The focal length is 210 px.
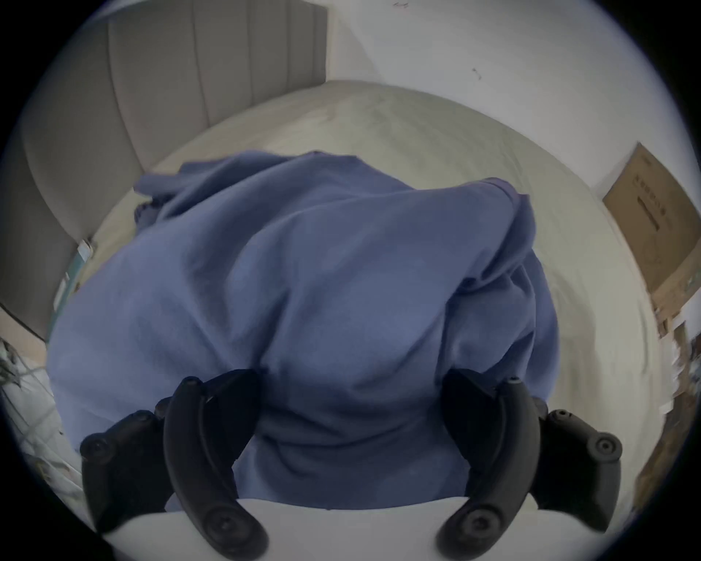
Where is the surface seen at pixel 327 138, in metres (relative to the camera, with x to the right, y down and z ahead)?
(-0.025, -0.148, 0.183)

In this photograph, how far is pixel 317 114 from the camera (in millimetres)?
229

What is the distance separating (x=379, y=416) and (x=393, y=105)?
0.42 m

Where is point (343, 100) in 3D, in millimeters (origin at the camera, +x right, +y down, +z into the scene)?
(-14, -316, 274)

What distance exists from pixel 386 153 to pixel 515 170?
0.641 ft

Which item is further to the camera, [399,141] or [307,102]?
[307,102]

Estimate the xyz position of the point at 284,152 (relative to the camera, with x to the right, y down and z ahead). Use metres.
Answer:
(-0.063, -0.122, 0.167)

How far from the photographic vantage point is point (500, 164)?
0.20 m

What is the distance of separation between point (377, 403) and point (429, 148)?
9.31 inches

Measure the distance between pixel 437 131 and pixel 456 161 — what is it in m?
0.09

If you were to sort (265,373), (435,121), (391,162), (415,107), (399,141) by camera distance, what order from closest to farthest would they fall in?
(265,373), (391,162), (399,141), (435,121), (415,107)

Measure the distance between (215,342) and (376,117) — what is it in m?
0.31

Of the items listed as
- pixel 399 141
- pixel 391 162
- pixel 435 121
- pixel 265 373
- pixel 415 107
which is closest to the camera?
pixel 265 373

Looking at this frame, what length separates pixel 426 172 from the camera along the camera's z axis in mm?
160

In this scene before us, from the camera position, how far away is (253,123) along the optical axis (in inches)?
8.66

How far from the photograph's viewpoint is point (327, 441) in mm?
75

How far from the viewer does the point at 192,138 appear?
0.716 feet

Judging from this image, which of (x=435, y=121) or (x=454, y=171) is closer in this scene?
(x=454, y=171)

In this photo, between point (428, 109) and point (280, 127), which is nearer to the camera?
point (280, 127)

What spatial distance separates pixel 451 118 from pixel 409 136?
7.44 inches

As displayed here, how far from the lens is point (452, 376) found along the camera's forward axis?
82mm

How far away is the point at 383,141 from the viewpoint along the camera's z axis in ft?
0.60

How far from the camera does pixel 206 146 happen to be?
0.625ft
